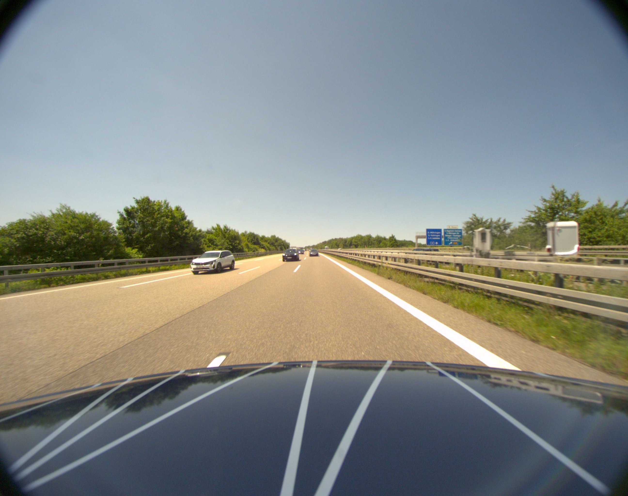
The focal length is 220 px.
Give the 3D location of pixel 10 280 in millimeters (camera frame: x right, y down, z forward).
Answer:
(-13682, 1365, 9905)

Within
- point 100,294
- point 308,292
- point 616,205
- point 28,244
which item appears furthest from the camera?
point 616,205

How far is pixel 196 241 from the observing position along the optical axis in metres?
30.1

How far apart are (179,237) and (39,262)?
1411 centimetres

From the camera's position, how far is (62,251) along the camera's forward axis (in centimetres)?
1419

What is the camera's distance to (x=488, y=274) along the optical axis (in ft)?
21.5

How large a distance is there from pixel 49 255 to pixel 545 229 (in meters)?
29.5

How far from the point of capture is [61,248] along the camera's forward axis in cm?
1388

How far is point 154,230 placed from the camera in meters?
22.3

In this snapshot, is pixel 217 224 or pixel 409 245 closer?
pixel 217 224

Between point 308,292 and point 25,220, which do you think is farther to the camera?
point 25,220

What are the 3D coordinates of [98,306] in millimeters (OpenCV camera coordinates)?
(-7086, 1847, 7222)

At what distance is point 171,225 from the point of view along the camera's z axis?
24.7 m

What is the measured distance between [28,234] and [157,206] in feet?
42.7

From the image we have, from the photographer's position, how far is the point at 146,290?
1006 centimetres

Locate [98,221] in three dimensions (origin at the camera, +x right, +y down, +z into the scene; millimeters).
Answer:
(-16253, -2182, 16580)

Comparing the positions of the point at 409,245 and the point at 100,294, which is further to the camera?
the point at 409,245

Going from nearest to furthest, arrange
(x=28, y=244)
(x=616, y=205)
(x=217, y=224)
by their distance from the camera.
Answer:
(x=28, y=244)
(x=616, y=205)
(x=217, y=224)

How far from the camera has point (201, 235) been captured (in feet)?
100

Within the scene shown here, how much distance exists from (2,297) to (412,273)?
56.6 feet

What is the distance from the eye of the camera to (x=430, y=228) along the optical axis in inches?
2416

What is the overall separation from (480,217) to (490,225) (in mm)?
2322

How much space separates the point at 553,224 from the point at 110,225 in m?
30.4
